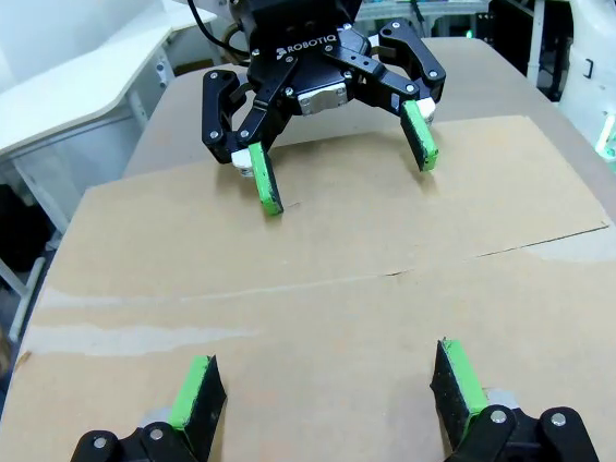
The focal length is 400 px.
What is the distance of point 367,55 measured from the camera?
239 mm

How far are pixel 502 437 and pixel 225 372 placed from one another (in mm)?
117

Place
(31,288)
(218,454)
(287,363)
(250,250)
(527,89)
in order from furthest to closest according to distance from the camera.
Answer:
(31,288), (527,89), (250,250), (287,363), (218,454)

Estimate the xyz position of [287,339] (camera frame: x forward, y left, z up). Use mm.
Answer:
(171, 9, -48)

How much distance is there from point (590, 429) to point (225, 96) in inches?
10.30

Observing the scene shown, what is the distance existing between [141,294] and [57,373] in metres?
0.064

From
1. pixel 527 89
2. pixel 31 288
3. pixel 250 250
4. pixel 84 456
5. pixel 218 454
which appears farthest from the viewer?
pixel 31 288

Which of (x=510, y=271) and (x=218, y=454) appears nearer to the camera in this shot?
(x=218, y=454)

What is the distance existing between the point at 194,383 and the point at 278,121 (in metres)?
0.175

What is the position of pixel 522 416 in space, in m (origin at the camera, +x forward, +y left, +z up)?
(0.093, -0.062, -0.052)

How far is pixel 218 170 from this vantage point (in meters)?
0.270

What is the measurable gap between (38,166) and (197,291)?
165.1cm

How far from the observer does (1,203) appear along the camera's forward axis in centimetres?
145.2

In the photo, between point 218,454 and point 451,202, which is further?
point 451,202

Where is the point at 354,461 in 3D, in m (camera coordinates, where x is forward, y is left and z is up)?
(0.125, -0.017, -0.082)

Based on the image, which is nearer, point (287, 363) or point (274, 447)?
point (274, 447)

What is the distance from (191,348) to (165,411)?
0.069m

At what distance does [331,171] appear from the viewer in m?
0.250

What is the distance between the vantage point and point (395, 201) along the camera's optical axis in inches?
8.77

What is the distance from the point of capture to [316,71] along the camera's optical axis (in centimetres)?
23.5

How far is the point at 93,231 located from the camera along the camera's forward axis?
243mm

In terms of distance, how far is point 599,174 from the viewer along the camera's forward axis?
1.155ft

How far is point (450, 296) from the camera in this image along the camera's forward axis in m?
0.172
